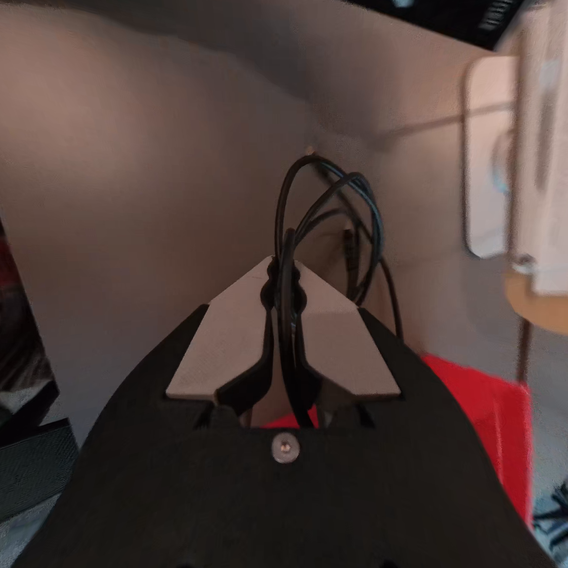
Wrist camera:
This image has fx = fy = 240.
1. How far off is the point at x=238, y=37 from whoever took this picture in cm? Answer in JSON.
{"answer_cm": 20.2}
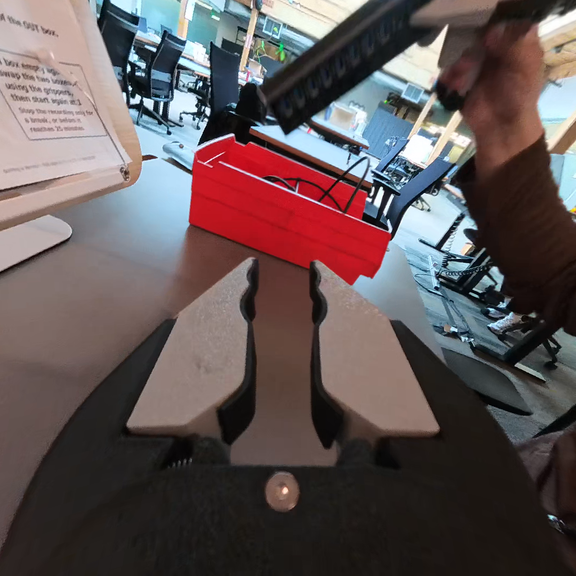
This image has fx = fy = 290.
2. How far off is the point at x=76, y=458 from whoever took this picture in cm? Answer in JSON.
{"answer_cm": 5.7}
